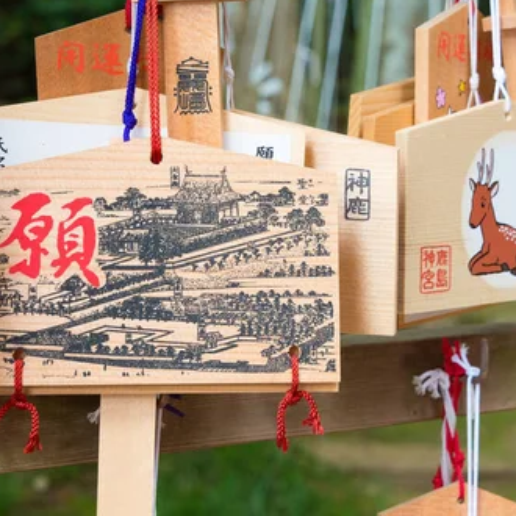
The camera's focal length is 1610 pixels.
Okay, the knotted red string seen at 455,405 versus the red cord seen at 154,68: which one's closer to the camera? the red cord
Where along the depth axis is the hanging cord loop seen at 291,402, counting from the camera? about 58.8 centimetres
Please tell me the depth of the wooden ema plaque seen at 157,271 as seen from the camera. about 58.1 centimetres
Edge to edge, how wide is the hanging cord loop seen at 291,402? about 1.5 centimetres
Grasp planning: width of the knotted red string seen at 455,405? about 0.9 centimetres
